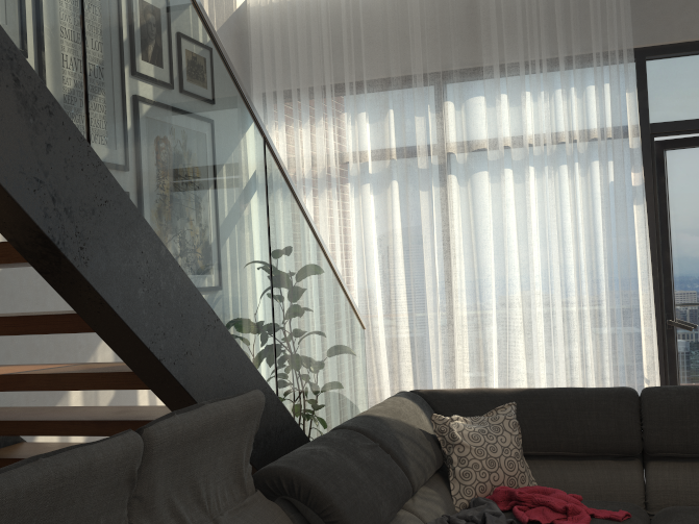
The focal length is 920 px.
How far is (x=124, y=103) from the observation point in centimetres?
226

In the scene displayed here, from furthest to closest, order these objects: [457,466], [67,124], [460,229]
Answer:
[460,229] → [457,466] → [67,124]

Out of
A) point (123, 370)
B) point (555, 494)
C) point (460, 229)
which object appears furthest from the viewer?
point (460, 229)

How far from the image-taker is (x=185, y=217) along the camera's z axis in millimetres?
2532

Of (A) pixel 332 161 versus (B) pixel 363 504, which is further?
(A) pixel 332 161

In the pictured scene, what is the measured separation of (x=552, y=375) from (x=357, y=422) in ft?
7.71

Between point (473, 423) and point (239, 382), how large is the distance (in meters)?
1.26

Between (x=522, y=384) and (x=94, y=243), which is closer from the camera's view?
(x=94, y=243)

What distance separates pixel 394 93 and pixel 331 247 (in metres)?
1.01

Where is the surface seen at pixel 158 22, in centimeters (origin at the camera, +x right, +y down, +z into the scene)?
(-51, -64, 244)

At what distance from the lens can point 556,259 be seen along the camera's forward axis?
5.26 m

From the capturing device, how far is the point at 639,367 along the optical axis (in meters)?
5.24

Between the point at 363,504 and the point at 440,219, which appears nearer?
the point at 363,504

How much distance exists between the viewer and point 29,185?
5.95ft

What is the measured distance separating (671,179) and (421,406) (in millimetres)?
2623

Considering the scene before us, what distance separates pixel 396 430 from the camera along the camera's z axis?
3304 mm

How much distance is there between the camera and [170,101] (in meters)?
2.48

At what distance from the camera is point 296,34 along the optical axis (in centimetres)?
575

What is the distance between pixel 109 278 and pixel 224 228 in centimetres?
72

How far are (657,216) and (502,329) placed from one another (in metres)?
1.11

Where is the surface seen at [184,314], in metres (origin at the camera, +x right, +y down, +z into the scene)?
(-0.43, 0.14, 2.40)

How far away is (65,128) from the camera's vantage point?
6.36 feet

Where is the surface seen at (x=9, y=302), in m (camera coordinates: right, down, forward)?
(-1.32, 0.16, 3.58)
